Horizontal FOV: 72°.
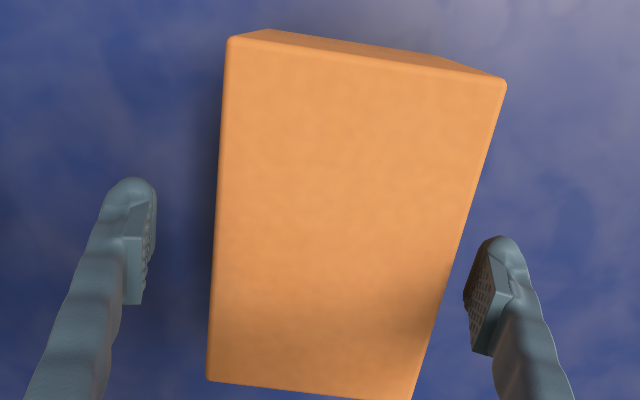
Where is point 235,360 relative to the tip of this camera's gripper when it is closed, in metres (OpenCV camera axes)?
(-0.034, 0.049, 0.004)

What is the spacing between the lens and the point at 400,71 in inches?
5.33

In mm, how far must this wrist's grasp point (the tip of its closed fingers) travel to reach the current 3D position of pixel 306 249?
17

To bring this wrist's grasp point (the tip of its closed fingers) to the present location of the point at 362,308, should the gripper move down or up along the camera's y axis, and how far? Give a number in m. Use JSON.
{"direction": "down", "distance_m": 0.025}

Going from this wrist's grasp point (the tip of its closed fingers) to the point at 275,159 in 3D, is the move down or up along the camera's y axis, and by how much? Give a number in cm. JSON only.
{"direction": "up", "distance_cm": 3.0}

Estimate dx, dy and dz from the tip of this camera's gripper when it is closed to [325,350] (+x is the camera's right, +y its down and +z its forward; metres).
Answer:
(0.003, 0.044, 0.002)

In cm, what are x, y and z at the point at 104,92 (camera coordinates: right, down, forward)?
(-11.2, -5.6, 22.8)

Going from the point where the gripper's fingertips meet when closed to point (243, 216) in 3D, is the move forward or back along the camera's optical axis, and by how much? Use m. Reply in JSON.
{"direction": "back", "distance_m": 0.021}

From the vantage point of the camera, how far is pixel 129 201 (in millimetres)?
149

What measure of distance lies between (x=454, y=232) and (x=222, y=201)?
0.083m

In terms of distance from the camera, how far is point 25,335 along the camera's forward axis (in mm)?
290

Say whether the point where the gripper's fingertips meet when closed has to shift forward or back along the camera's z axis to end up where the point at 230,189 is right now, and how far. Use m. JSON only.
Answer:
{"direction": "back", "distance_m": 0.025}

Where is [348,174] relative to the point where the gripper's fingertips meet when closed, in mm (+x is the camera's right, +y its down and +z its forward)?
(11, -25, -27)

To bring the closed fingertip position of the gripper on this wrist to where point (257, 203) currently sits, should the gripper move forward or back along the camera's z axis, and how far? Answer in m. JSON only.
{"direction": "back", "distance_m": 0.023}

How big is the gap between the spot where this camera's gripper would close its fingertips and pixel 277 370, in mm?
57

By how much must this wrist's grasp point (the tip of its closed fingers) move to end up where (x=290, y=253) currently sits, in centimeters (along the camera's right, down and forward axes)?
(-1.0, 0.3, -1.5)

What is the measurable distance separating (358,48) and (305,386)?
5.51 inches

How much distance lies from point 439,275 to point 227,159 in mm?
88

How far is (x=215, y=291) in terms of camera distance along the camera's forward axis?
0.168m

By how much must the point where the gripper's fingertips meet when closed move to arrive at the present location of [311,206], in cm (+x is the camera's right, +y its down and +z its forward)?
(-0.2, -1.4, -2.3)
